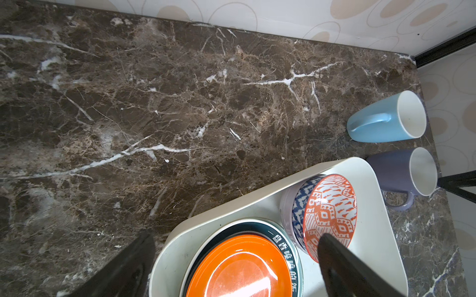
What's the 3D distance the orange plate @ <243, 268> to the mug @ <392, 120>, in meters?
0.338 meters
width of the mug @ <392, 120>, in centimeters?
7.6 centimeters
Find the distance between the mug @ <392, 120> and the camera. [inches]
11.5 inches
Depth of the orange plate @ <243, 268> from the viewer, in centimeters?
23.0 centimeters
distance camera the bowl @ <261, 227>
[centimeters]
25.5 centimeters
